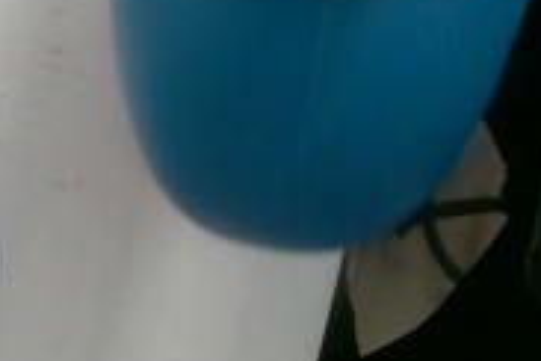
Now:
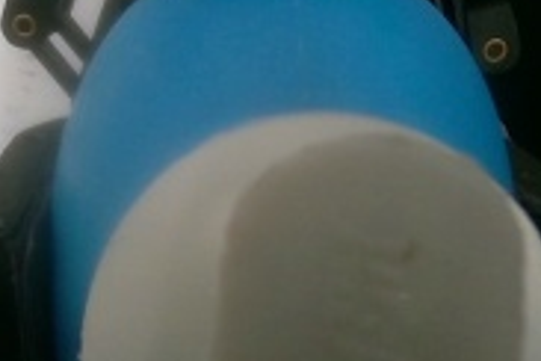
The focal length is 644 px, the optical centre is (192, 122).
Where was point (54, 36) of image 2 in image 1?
moved
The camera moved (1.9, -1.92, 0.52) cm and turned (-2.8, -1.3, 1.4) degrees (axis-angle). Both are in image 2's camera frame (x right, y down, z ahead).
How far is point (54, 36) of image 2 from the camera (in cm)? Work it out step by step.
In image 1: it moved, so can't triangulate
Estimated depth ~ 14.5 cm
